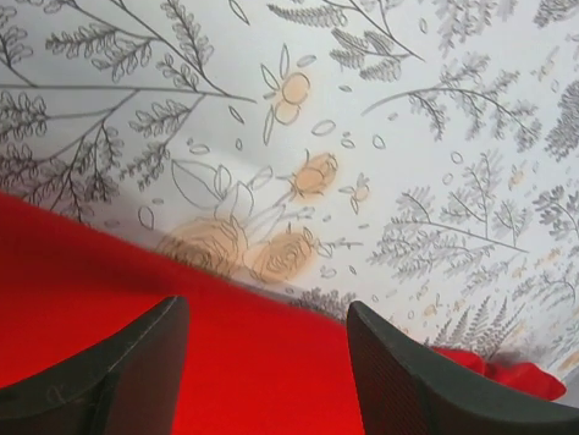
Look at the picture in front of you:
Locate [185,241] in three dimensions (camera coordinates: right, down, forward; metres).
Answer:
(-0.037, 0.009, 0.170)

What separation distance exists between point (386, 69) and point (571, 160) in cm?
18.1

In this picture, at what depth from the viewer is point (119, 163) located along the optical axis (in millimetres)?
141

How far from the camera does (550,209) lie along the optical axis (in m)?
0.321

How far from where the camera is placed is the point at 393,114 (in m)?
0.192

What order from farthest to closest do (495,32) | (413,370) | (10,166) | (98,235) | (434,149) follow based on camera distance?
(434,149)
(495,32)
(98,235)
(10,166)
(413,370)

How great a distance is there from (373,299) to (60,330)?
0.165 m

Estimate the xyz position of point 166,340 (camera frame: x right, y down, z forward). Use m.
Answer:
(-0.031, 0.031, 0.118)

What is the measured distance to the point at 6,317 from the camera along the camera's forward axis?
14.0 centimetres

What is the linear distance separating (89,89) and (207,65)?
34 millimetres

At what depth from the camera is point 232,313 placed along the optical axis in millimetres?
196

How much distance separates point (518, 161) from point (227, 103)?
18.2 centimetres

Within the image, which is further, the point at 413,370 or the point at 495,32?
the point at 495,32

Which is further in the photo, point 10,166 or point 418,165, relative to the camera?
point 418,165

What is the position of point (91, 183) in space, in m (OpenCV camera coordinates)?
(-0.059, -0.010, 0.140)

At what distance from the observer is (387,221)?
23.0cm

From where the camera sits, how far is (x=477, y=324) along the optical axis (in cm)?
36.9

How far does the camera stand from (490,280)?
335 millimetres

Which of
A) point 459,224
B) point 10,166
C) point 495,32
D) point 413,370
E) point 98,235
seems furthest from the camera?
point 459,224

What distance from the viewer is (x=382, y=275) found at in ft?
0.837

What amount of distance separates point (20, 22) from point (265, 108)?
0.241 ft

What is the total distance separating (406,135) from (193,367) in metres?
0.134

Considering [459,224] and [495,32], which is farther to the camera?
[459,224]
